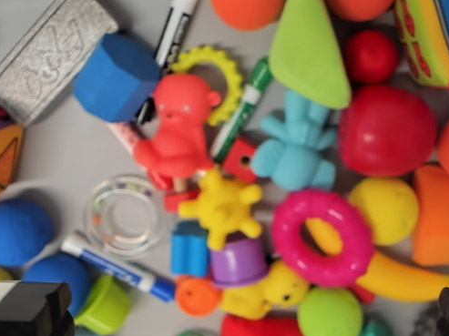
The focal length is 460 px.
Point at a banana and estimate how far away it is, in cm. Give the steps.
Location: (400, 279)
Edges: (407, 301), (415, 267)
Span in pixels = √((415 - 407)² + (301 - 267)²) = 35 px
Real span ≈ 3.4 cm
Distance from the camera = focal length × real span / span in pixels = 460 × 3.4 / 35 = 44.7 cm
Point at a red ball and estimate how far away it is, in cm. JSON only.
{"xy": [386, 130], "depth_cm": 35.5}
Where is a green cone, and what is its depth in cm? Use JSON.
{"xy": [307, 42], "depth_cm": 32.7}
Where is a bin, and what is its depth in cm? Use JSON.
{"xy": [17, 170], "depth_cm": 44.5}
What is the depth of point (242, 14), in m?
0.35
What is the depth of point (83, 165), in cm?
44.3
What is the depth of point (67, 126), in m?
0.43
